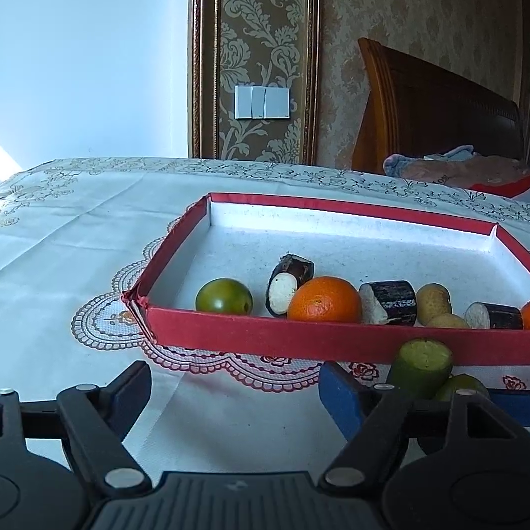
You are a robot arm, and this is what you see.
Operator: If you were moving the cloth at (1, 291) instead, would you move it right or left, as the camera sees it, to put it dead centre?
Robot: Right
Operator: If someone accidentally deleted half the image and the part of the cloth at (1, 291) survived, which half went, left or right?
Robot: Right
